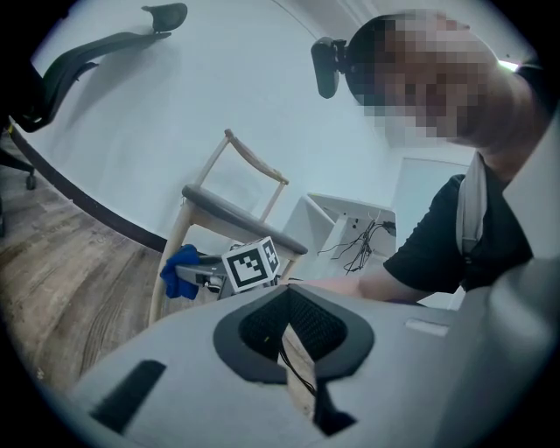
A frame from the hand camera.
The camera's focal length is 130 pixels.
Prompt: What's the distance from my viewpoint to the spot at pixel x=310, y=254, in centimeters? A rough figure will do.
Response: Estimated at 120 centimeters.

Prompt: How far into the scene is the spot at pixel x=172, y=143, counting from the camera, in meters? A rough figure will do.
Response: Somewhere near 0.47 meters.

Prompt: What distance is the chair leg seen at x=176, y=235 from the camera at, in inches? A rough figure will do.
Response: 8 inches or so.

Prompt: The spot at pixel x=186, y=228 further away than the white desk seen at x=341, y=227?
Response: no

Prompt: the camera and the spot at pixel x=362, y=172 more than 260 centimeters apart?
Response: no

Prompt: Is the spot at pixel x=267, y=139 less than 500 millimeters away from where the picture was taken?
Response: no

